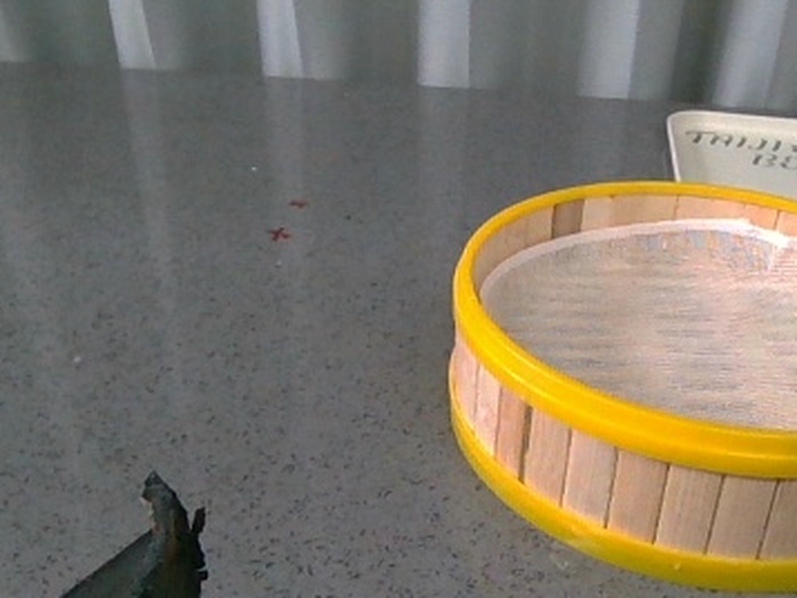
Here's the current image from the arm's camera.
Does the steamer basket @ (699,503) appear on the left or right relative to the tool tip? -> right
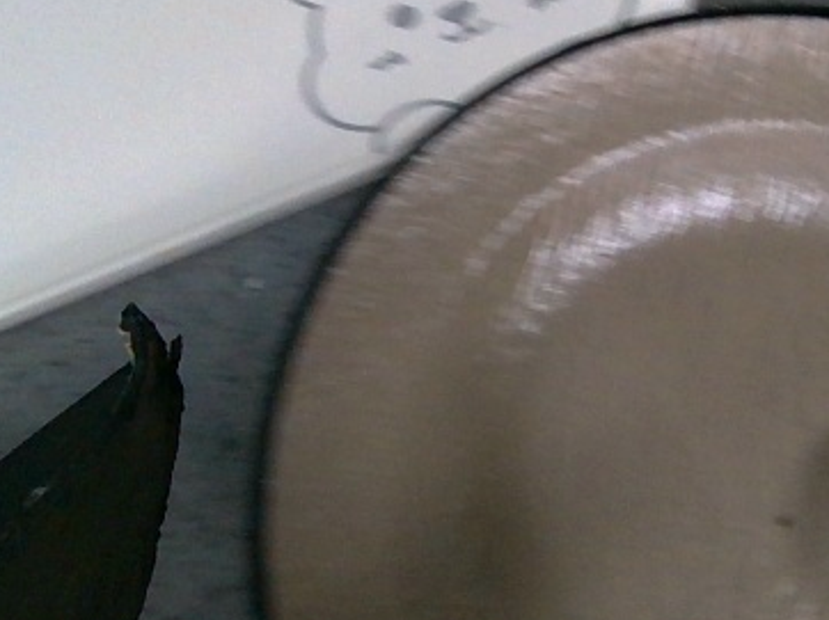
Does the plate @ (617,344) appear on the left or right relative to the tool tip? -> right
